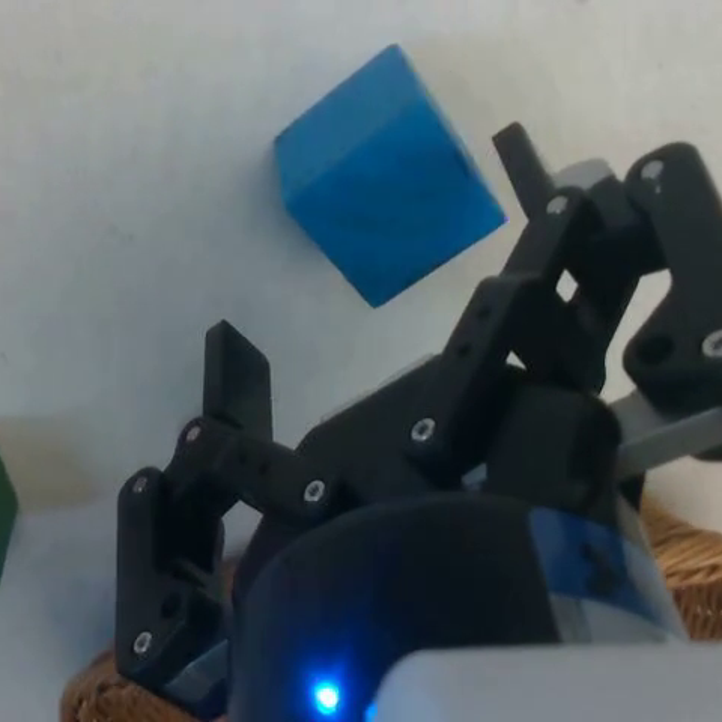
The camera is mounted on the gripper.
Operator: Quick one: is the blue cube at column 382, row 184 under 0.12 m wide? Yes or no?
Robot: yes
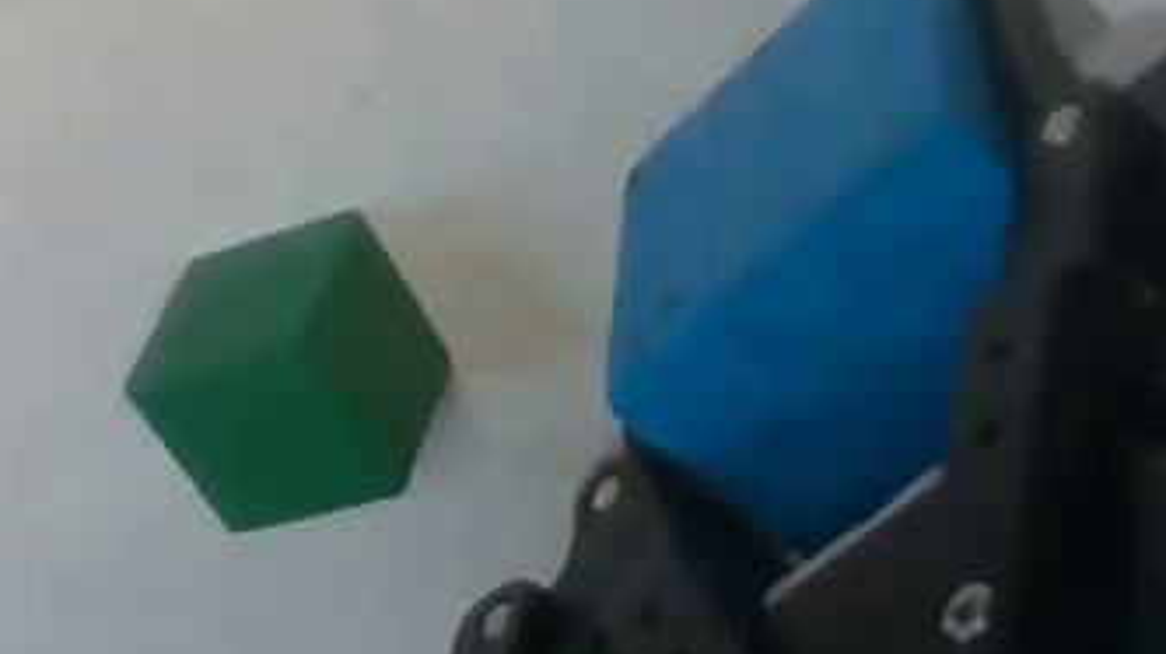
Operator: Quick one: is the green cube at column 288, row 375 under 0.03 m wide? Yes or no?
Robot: no
